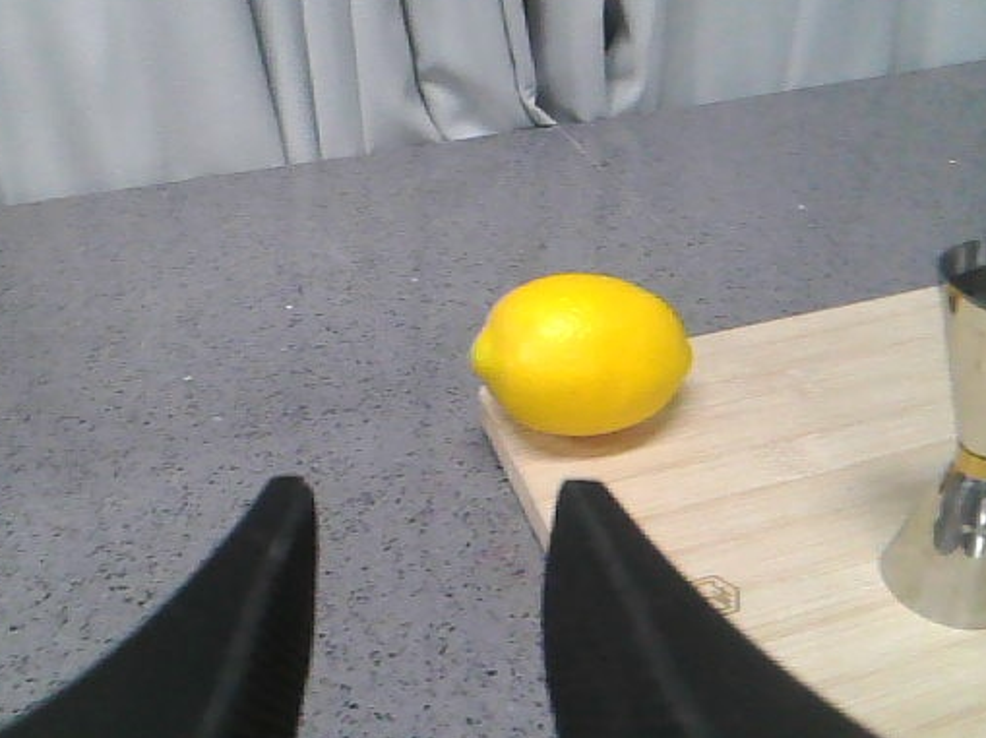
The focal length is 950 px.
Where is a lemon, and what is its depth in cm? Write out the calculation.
Pixel: (580, 351)
Edge pixels: (469, 354), (690, 354)
Apparent size = 690 - 469 = 221 px
True size ≈ 8.5 cm
Depth = focal length × true size / apparent size = 950 × 8.5 / 221 = 36.5 cm
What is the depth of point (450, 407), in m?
0.441
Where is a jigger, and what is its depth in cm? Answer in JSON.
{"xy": [950, 562], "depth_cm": 30.0}
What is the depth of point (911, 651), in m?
0.294
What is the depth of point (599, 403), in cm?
35.2
